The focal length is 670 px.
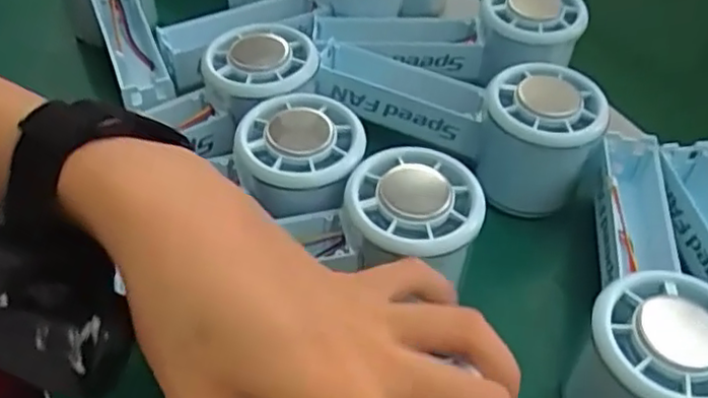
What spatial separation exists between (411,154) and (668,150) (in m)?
0.135

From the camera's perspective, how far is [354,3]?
1.289 feet

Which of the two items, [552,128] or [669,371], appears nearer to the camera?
[669,371]

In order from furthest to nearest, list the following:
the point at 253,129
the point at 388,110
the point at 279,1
the point at 279,1
the point at 388,110
the point at 253,129

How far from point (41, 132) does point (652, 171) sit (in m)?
0.278

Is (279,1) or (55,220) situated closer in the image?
(55,220)

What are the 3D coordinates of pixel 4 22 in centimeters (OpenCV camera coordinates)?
(-23.8, -12.0, 46.0)

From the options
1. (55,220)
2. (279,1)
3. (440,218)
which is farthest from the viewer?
(279,1)

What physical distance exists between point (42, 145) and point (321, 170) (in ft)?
0.382

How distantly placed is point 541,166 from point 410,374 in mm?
153

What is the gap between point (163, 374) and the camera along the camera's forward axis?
19.2 centimetres

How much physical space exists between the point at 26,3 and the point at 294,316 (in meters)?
0.364

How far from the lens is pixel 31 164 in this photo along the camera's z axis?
0.680 feet

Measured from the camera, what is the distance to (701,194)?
1.111 feet

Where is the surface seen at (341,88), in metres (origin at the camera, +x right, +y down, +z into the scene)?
(-0.007, -0.059, 0.364)

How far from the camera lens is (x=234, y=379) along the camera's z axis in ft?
0.609

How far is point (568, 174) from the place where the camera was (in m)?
0.322

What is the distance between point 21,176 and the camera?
0.210m

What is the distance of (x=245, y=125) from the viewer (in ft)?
1.000

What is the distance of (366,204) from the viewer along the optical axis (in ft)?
0.909

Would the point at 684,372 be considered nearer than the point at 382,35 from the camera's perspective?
Yes

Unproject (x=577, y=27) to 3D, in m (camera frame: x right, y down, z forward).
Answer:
(0.121, -0.092, 0.364)

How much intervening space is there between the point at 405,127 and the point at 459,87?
36mm
